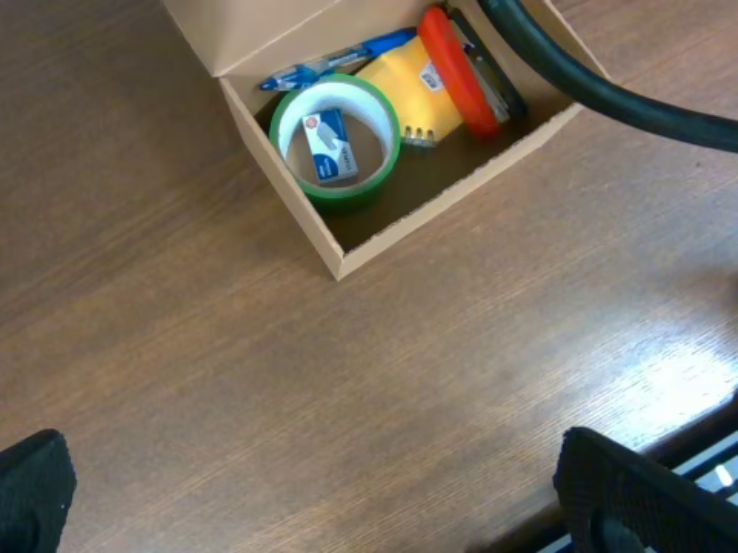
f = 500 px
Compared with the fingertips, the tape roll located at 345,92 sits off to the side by 1.7 centimeters right.
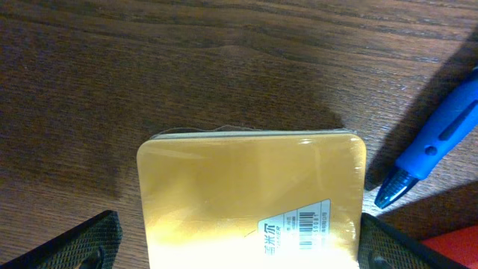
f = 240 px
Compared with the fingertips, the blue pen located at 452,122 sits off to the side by 7.4 centimeters right.
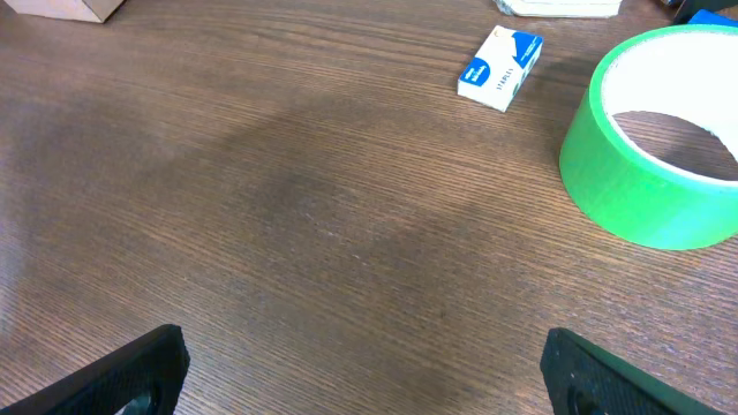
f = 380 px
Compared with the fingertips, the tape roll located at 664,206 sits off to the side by 12.1 centimeters right.
